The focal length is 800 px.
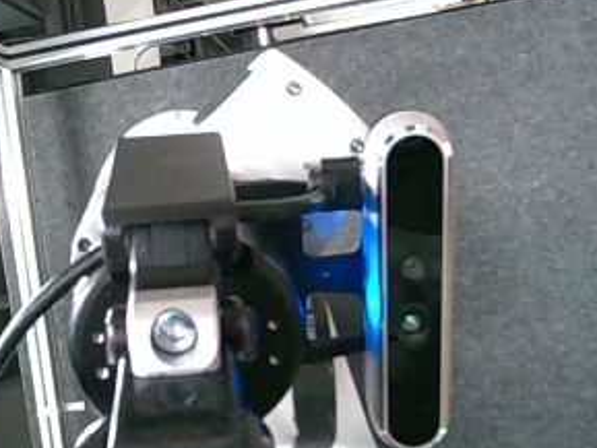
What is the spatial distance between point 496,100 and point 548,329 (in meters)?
0.38

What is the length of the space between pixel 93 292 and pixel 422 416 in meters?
0.13

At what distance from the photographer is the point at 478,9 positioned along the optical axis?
1.35 m

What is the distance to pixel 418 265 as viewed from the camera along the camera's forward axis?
28.3cm

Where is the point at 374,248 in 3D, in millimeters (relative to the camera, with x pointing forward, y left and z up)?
(284, -26, -9)

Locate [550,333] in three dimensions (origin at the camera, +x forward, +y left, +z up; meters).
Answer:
(1.321, -0.405, -0.178)

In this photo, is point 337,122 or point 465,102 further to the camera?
point 465,102

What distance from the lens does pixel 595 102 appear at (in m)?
1.31

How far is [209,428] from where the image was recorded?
140mm

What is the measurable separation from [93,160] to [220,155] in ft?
4.38

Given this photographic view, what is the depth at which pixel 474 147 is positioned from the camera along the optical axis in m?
1.35

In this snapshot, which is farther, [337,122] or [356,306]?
[356,306]

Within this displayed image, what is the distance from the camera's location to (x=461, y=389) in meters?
1.35

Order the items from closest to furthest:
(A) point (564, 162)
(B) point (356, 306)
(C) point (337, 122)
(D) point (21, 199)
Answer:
(C) point (337, 122) < (B) point (356, 306) < (A) point (564, 162) < (D) point (21, 199)

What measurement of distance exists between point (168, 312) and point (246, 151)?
152 millimetres

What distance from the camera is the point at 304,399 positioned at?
38.0 centimetres

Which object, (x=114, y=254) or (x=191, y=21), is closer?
(x=114, y=254)

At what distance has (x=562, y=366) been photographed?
4.314ft

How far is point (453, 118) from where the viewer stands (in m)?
1.36

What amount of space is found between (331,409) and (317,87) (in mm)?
158

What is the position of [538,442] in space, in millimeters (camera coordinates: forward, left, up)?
(1318, -386, -355)

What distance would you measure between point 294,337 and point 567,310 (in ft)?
3.73

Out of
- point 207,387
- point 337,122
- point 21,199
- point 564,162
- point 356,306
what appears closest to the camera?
point 207,387
